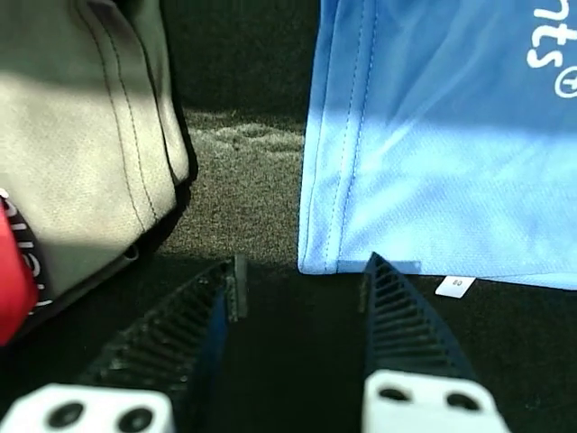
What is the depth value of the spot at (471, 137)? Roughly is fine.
Roughly 0.17 m
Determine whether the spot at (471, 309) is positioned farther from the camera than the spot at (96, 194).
Yes
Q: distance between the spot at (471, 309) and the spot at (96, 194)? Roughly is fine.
Roughly 0.17 m
